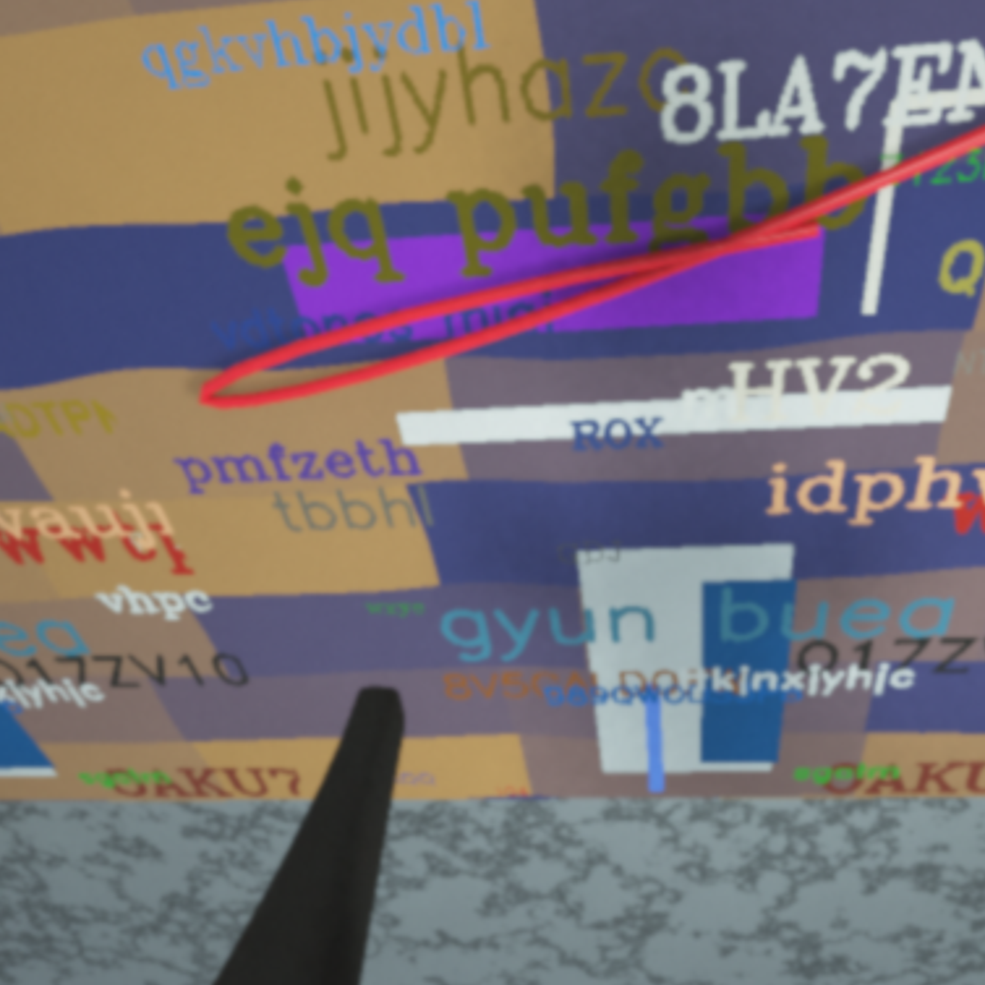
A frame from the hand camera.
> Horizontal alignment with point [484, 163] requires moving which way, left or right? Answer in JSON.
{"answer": "left"}
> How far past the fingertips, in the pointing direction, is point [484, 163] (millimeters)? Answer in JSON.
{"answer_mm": 138}
